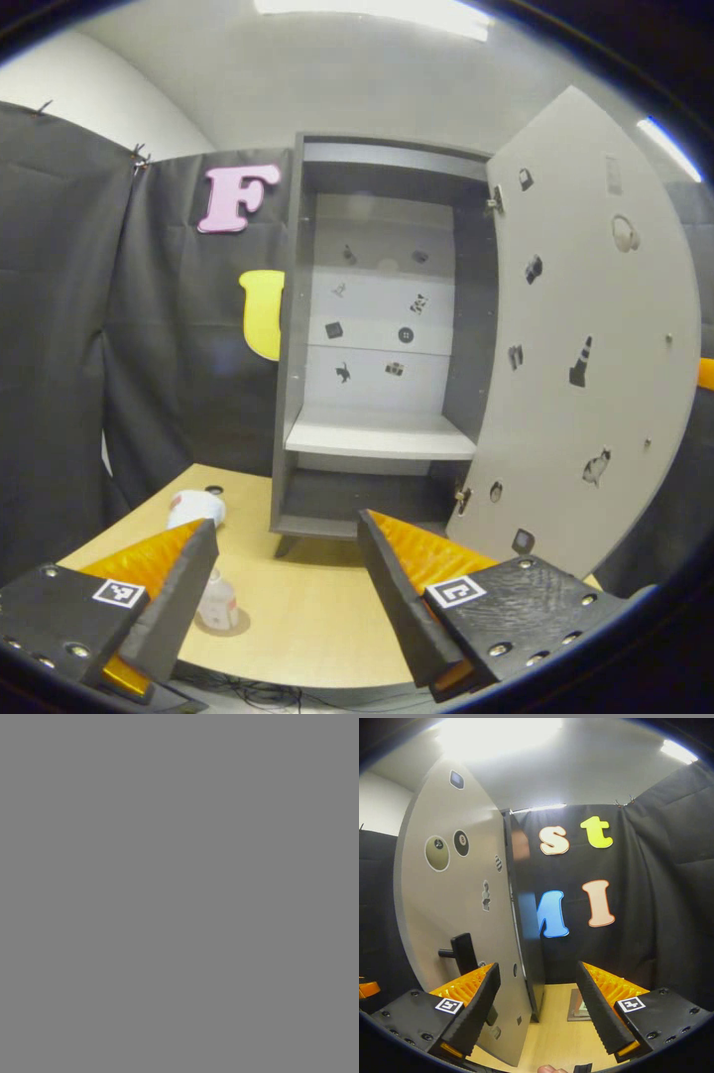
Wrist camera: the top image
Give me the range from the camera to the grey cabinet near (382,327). approx. 30.9 in
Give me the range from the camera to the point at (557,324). approx. 13.2 in
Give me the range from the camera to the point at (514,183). approx. 15.4 in
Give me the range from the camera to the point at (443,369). approx. 31.6 in
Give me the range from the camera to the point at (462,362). approx. 27.6 in
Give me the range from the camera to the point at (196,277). approx. 35.9 in
